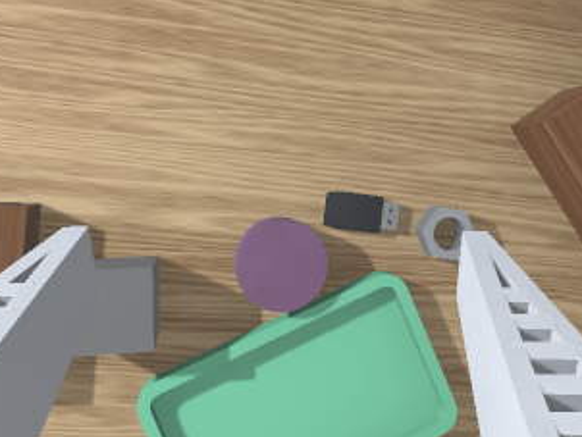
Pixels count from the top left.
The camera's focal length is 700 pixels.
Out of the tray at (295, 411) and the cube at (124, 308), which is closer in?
cube

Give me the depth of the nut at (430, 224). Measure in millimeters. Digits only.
355

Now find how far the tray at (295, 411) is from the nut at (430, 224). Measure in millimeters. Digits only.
115

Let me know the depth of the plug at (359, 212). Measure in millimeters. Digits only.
357

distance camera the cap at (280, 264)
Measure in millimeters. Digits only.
342

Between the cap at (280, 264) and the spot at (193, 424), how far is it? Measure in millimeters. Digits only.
90

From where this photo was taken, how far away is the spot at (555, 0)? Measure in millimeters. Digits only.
368

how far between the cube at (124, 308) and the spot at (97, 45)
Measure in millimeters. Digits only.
128

